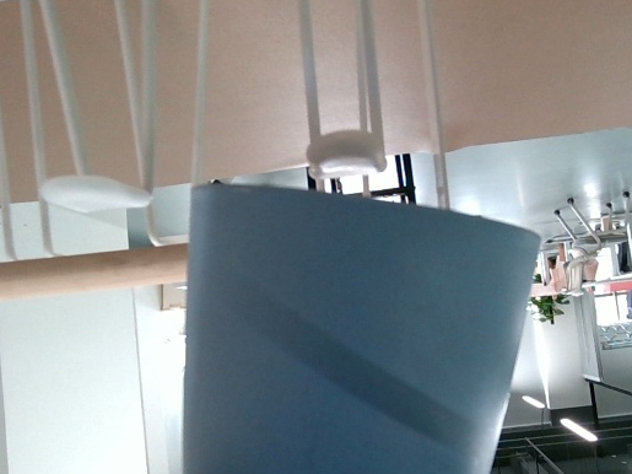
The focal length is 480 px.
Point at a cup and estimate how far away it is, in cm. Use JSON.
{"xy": [355, 324], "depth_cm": 7.8}
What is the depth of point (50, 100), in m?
0.362
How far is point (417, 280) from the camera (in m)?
0.078
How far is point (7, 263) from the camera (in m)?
0.164
